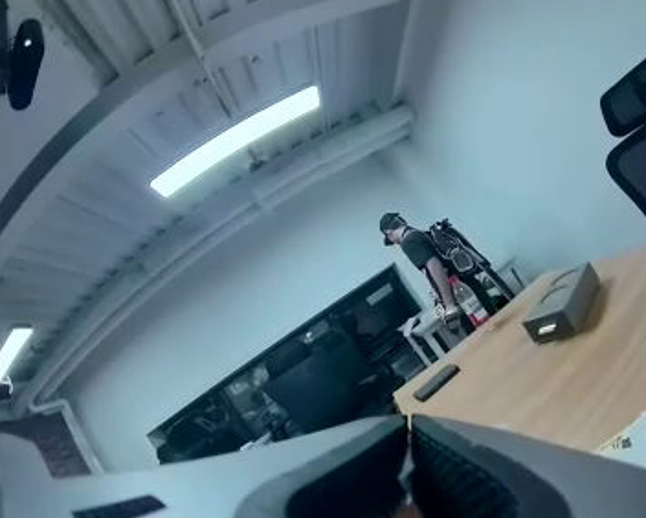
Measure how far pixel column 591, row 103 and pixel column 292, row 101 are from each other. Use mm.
Roughly 1714 millimeters
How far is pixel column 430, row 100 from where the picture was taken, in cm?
Roughly 211 centimeters
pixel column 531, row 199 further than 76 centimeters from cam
Yes
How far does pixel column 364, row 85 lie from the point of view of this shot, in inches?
Roughly 106 inches
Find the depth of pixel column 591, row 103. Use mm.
Roughly 851 millimeters
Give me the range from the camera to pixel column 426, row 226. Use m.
Roughly 2.98 meters
